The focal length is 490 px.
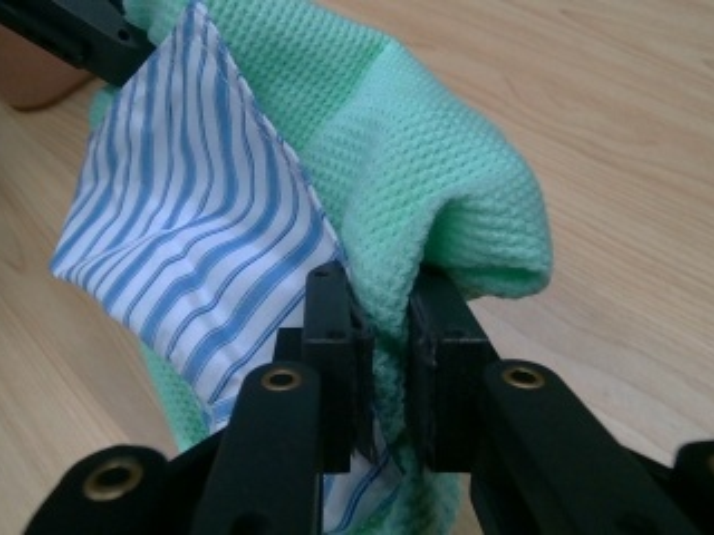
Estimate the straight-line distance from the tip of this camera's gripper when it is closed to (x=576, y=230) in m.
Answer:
0.124

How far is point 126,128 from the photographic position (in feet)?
0.377

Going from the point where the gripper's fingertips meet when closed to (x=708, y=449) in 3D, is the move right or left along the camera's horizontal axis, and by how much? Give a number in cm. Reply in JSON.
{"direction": "right", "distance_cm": 3.8}

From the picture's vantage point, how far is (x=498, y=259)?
87 mm

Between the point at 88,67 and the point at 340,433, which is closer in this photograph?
the point at 340,433

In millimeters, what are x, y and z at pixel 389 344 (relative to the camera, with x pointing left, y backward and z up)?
(-6, -90, -14)

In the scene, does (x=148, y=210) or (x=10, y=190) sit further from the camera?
(x=10, y=190)

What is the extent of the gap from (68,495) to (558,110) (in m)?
0.243

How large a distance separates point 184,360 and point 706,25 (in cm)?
29.7

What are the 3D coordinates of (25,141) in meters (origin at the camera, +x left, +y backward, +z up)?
(0.187, -0.263, 0.071)

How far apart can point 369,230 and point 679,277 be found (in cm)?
15.5

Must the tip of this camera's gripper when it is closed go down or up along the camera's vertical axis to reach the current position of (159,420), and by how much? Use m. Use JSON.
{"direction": "down", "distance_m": 0.049}

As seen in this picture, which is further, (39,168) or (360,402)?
(39,168)

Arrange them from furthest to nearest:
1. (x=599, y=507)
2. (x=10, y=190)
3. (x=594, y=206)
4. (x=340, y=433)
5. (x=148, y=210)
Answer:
1. (x=10, y=190)
2. (x=594, y=206)
3. (x=148, y=210)
4. (x=340, y=433)
5. (x=599, y=507)

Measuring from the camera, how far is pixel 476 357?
75mm

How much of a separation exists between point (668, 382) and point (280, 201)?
0.488 ft

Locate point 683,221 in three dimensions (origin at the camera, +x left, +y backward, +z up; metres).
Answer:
(-0.129, -0.198, 0.018)

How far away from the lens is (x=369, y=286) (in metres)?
0.087

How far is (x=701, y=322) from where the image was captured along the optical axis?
6.98 inches

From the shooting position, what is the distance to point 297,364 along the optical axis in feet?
0.230

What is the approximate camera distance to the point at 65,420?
0.180 metres

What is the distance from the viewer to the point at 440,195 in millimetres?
81

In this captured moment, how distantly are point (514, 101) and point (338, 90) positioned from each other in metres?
0.160

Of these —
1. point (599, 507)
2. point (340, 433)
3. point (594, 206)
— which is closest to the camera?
point (599, 507)

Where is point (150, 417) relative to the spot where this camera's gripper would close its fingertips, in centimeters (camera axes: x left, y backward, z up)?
(8.1, -6.5, -4.8)

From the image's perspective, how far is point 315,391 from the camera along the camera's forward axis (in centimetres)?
6.5

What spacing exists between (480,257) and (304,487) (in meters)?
0.053
